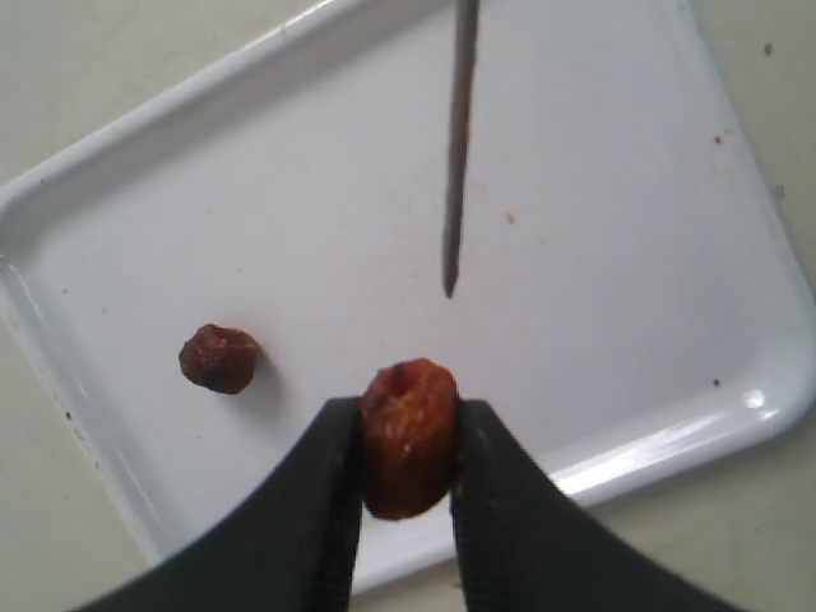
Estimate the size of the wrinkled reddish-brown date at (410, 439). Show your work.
Physical size ~ 2.7 cm
Edges: (407, 363), (413, 516)
Size in the image = sqrt((413 - 407)**2 + (516 - 363)**2) = 153 px
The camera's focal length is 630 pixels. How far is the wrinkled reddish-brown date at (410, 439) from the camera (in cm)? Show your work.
Depth = focal length * physical size / size in the image = 630 * 2.7 / 153 = 11.1 cm
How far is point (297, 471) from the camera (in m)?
0.088
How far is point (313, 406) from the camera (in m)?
0.237
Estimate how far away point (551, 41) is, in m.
0.204
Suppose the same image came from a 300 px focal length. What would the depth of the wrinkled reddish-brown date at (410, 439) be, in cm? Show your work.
Depth = focal length * physical size / size in the image = 300 * 2.7 / 153 = 5.3 cm
